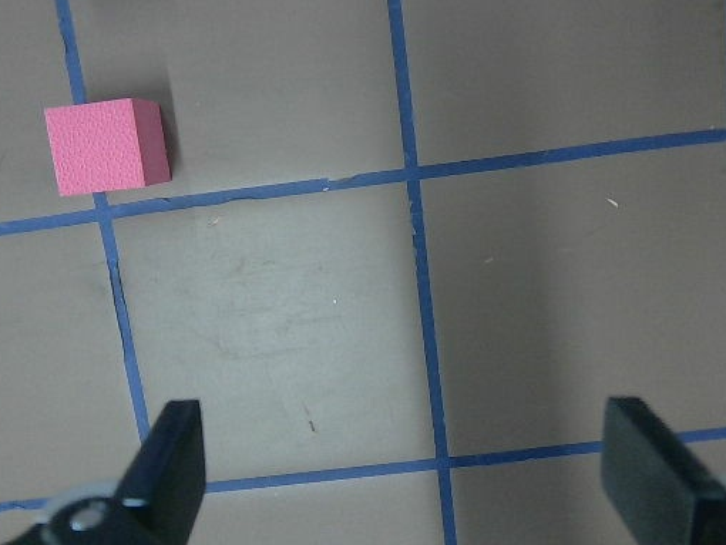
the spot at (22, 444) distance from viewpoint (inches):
21.8
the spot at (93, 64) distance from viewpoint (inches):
19.1
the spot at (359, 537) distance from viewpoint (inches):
22.4
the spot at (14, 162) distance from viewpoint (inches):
19.8
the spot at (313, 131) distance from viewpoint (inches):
19.5
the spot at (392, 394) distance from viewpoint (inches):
21.3
